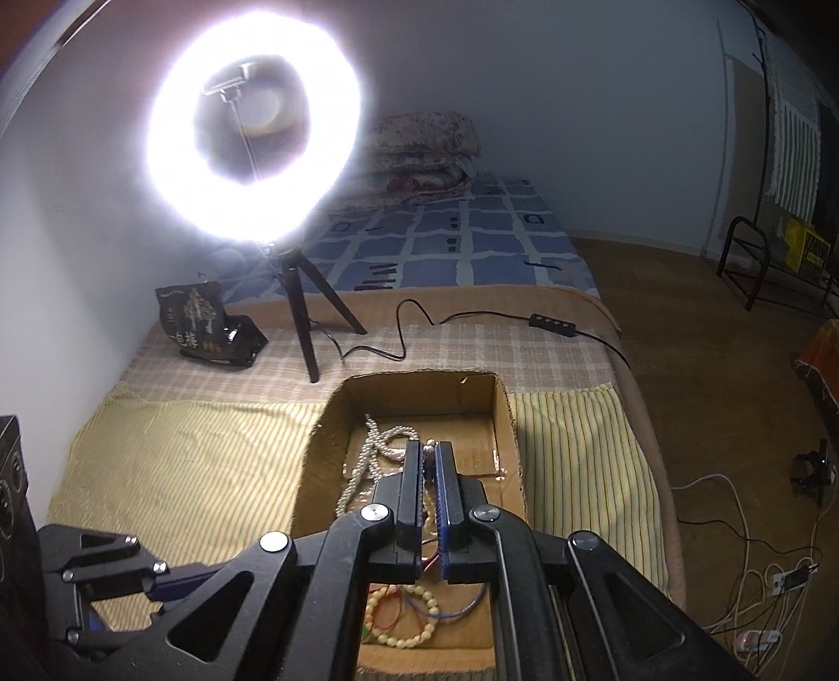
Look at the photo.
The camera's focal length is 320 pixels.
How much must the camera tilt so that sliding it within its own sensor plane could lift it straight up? 37°.
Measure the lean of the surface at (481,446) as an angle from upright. 87°.
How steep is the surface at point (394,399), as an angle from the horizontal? 81°.
